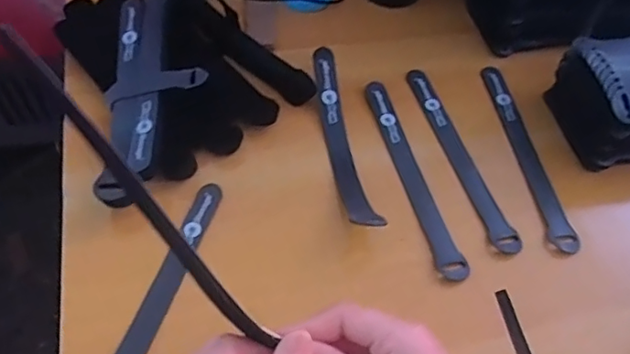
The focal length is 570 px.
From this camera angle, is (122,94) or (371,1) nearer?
(122,94)

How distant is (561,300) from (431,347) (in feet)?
0.653

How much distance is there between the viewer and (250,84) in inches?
20.67

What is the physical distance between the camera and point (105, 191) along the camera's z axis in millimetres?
435

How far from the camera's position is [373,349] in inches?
11.14

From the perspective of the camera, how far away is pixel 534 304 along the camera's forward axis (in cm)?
42.1

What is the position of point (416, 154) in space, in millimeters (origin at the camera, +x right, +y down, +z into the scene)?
(89, -20, 503)

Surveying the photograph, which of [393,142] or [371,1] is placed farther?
[371,1]

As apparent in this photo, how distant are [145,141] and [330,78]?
177mm

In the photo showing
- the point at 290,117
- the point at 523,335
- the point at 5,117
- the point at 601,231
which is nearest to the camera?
the point at 523,335

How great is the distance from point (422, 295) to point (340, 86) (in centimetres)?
21.4

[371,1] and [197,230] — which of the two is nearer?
[197,230]

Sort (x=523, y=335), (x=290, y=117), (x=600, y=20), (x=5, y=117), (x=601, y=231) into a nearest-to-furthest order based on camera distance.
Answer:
(x=523, y=335) → (x=601, y=231) → (x=290, y=117) → (x=600, y=20) → (x=5, y=117)

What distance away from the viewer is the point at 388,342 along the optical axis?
275 mm

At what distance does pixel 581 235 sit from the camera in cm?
46.1

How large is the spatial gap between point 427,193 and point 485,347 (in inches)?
5.27

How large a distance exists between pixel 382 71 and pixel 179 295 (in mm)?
290

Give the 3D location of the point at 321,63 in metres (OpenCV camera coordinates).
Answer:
(0.006, -0.104, 0.530)

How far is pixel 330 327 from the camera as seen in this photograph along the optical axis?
287 millimetres

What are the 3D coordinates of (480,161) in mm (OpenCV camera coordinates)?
(146, -14, 505)

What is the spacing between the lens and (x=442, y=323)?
1.360ft

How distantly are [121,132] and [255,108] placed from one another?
0.377ft

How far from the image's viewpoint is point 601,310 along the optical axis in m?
0.425
